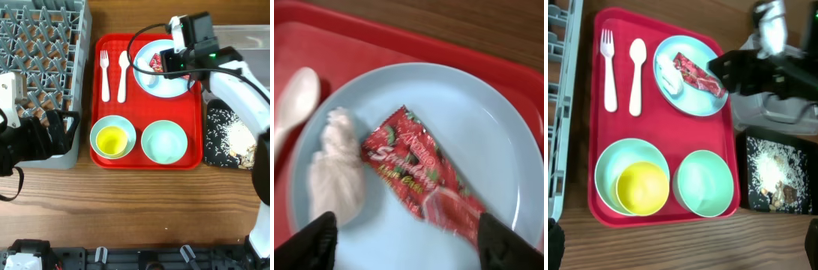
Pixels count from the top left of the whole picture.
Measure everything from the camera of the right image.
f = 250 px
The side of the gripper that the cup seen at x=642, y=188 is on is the left.
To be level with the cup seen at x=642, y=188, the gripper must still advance 0.220 m.
